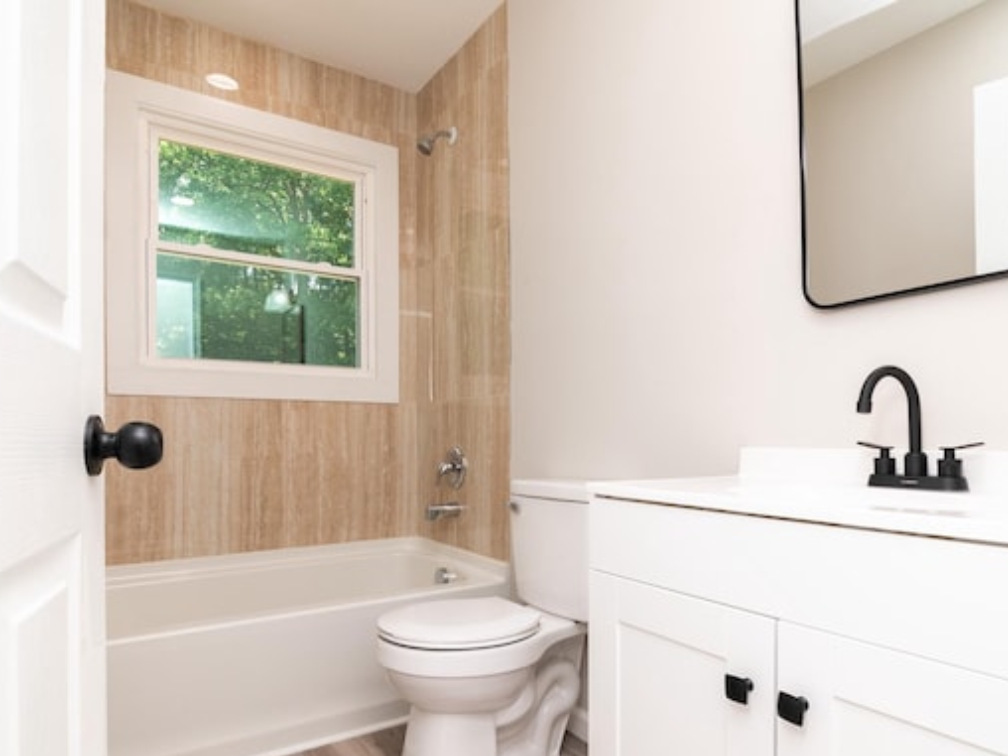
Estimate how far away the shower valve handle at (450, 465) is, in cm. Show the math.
Edges: (453, 447), (453, 488)
Actual span ≈ 17.4 cm
Apparent span = 488 − 447 = 41 px
Focal length ≈ 620 px
Depth = focal length × actual span ÷ apparent span = 620 × 17.4 ÷ 41 = 263.1 cm
